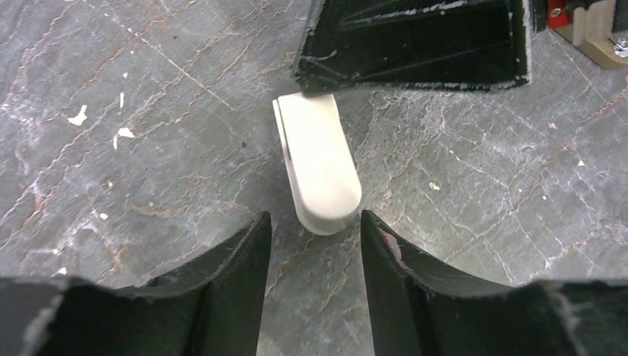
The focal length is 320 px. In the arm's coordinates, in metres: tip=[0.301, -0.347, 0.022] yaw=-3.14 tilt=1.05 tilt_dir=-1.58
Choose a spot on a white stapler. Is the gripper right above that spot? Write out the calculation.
White stapler: at (326, 187)
Spot straight below the gripper: (314, 219)
Gap right in the picture ≈ 0.004 m
Gap up in the picture ≈ 0.011 m
Picture right, in the arm's axes = (cos(yaw), sin(yaw)) = (cos(-3.14), sin(-3.14)) = (-1.000, -0.002)
Picture up, in the arm's axes = (-sin(yaw), cos(yaw)) = (0.002, -1.000)
Move = gap right × picture right + gap up × picture up = 0.004 × (-1.000, -0.002) + 0.011 × (0.002, -1.000) = (-0.004, -0.011) m
New position = tip + move = (0.301, -0.347) + (-0.004, -0.011) = (0.297, -0.358) m
Distance to move = √((-0.004)² + (-0.011)²) = 0.012 m
Lined up (within 0.02 m)? 0.012 < 0.02, so yes
